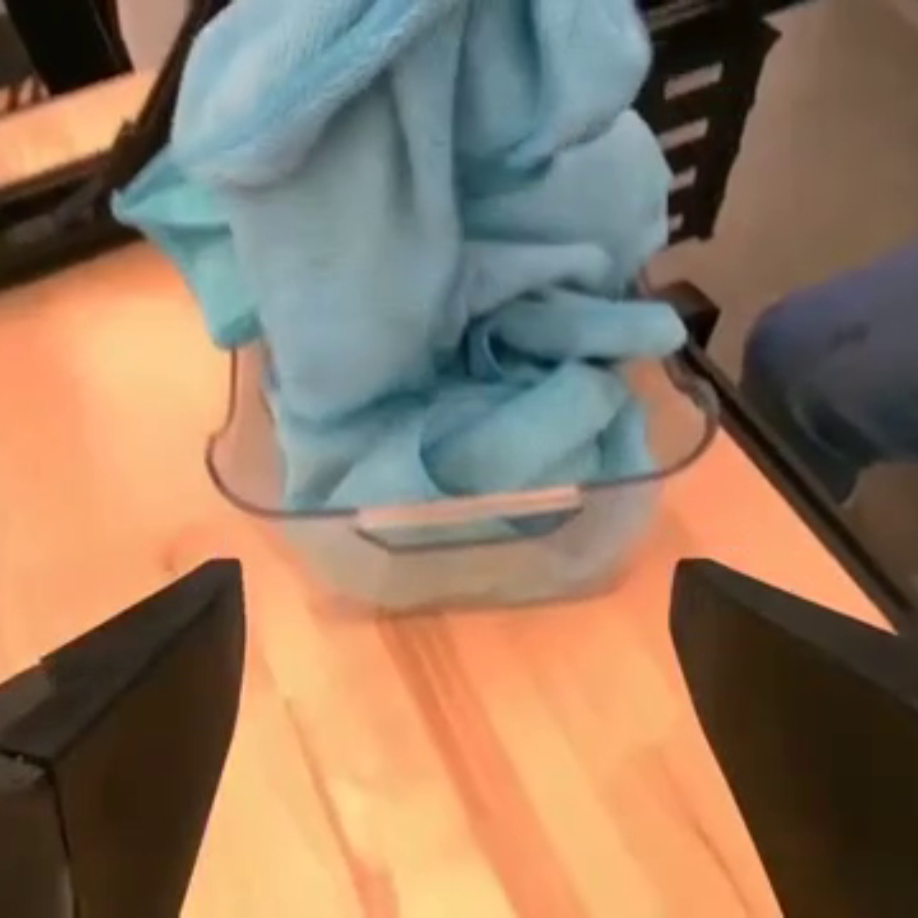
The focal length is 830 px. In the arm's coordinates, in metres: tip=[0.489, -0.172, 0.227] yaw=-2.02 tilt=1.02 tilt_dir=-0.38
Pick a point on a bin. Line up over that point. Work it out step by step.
Bin: at (457, 521)
Spot straight below the gripper: (487, 917)
Offset right in the picture ≈ -0.002 m
Offset up in the picture ≈ 0.105 m
Picture right, in the arm's axes = (cos(yaw), sin(yaw)) = (cos(-2.02), sin(-2.02)) = (-0.434, -0.901)
Picture up, in the arm's axes = (-sin(yaw), cos(yaw)) = (0.901, -0.434)
Move = offset right × picture right + offset up × picture up = -0.002 × (-0.434, -0.901) + 0.105 × (0.901, -0.434) = (0.095, -0.044) m
Goal = tip + move = (0.489, -0.172) + (0.095, -0.044) = (0.584, -0.216) m
Length of the move = √(0.095² + (-0.044)²) = 0.105 m
Lined up before the move (within 0.02 m)? 0.105 ≥ 0.02, so no
